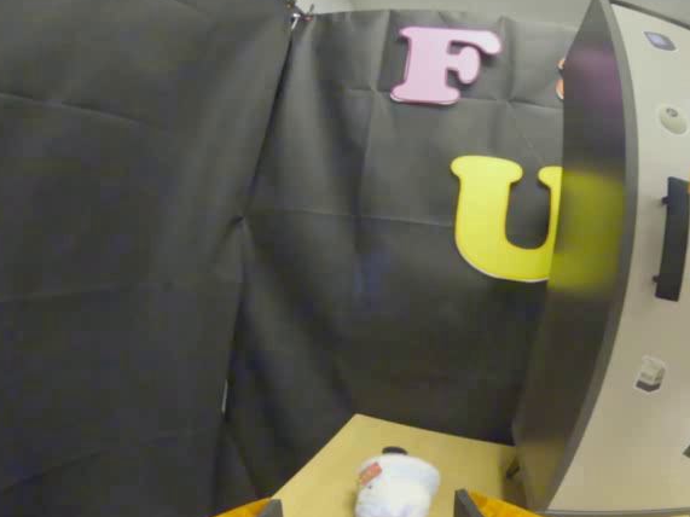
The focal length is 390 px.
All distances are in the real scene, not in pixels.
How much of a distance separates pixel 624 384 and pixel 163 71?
101.0cm

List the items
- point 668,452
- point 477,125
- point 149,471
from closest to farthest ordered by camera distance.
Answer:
point 668,452
point 149,471
point 477,125

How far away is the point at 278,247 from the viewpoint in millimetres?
956

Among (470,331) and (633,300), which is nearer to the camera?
(633,300)

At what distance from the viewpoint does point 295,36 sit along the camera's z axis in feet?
3.376

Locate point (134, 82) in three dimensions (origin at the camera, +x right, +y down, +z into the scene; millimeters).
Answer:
(-430, -427, 632)

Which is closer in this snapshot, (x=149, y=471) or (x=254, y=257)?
(x=149, y=471)

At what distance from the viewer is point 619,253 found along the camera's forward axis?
34.7 cm

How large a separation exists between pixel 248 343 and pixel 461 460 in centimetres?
61.0

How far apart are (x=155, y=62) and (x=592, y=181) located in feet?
2.829

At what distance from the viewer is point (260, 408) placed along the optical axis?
0.953 m

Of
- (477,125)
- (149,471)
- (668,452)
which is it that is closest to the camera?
(668,452)

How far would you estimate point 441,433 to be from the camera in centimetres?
86.2

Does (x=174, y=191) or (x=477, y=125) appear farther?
(x=477, y=125)

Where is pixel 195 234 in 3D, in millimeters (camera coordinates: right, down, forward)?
(-335, -68, 821)

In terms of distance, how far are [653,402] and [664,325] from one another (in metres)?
0.105

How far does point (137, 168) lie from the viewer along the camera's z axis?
67.9 cm

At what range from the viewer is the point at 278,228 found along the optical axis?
958 mm

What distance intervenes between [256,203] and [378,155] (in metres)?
0.339

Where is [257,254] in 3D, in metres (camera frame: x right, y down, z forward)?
(-0.220, -0.016, 0.962)

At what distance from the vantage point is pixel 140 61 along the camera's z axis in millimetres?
629

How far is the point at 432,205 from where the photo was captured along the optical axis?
2.955 feet

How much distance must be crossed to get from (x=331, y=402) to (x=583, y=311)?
2.270ft
